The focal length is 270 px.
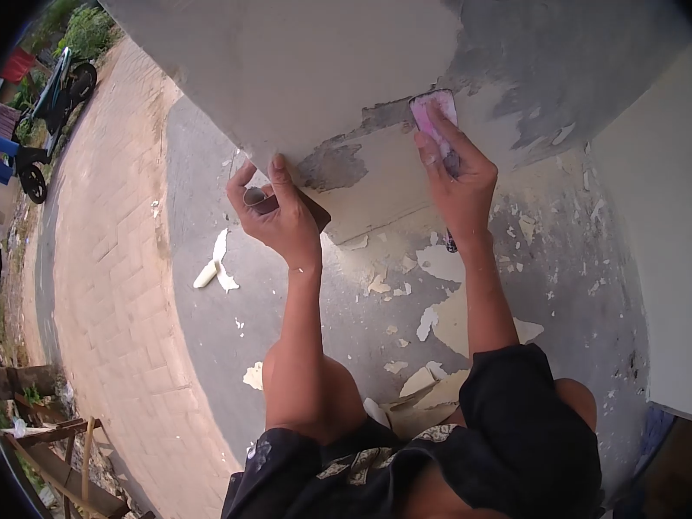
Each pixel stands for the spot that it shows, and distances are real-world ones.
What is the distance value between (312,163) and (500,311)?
0.925 feet

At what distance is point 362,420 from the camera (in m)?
0.379

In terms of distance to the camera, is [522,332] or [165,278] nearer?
[522,332]

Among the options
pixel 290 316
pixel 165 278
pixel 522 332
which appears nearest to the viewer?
pixel 290 316

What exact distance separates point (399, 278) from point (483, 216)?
39.2 cm

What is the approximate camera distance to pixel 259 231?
0.807ft

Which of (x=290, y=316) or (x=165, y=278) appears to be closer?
(x=290, y=316)

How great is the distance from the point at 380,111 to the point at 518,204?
54.5 cm

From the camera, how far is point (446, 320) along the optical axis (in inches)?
23.17

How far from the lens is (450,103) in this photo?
0.209 metres

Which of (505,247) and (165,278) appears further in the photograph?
(165,278)

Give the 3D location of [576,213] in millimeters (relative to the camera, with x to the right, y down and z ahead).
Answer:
(640, -133, 526)

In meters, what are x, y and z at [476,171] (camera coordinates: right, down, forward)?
(0.116, -0.080, 0.210)

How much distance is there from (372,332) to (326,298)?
14.2 centimetres

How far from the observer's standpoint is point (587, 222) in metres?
0.515

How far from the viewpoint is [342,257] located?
65.4 cm

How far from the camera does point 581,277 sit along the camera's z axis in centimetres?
50.8

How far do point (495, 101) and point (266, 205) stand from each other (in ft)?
0.944

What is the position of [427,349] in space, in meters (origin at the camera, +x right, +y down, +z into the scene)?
(0.193, 0.216, 0.592)

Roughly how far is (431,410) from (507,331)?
35.9cm

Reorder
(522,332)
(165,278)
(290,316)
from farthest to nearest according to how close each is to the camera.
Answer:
(165,278) > (522,332) > (290,316)

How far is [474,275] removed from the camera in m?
0.277

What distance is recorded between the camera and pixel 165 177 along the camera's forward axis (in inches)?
36.68
